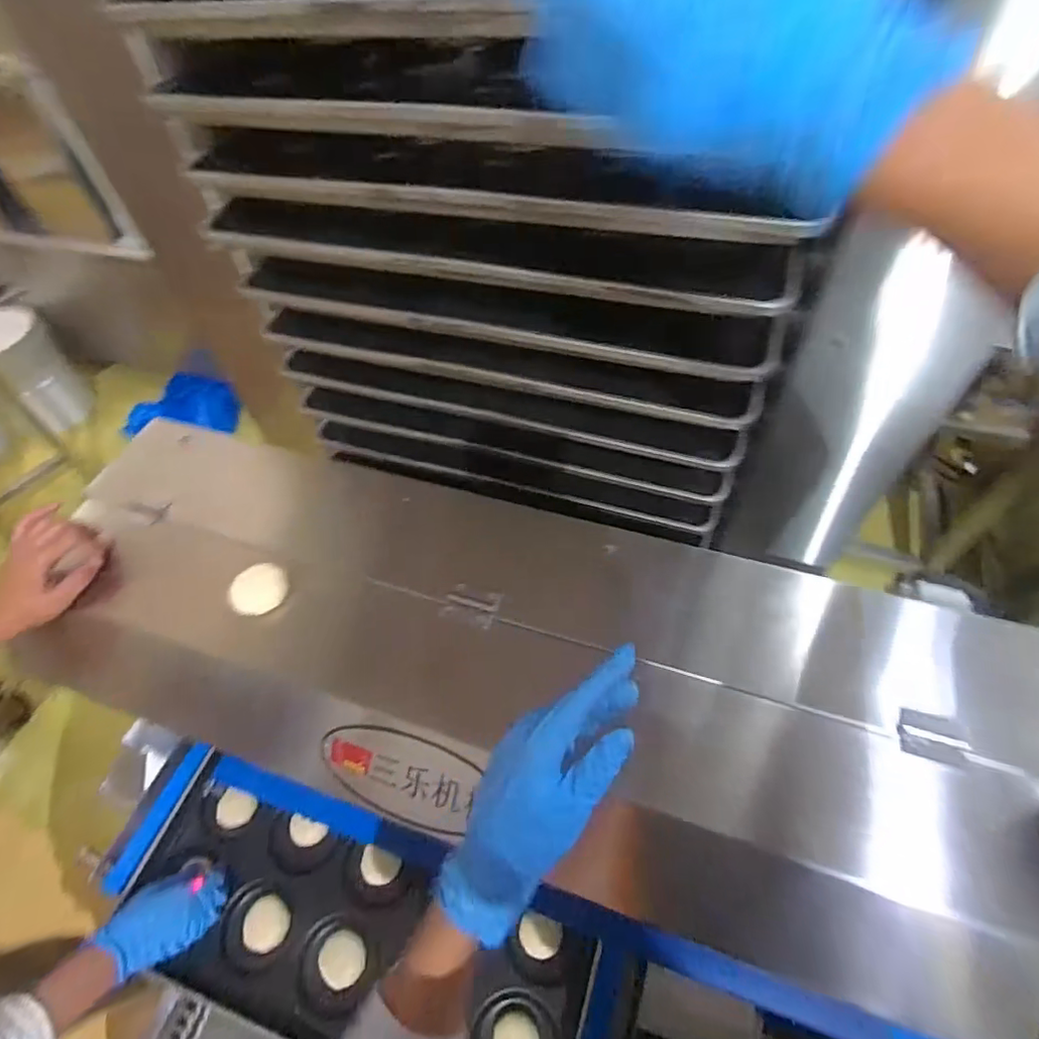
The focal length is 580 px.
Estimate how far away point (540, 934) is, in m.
0.708
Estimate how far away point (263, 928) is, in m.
0.753
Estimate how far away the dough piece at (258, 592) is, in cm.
61.7
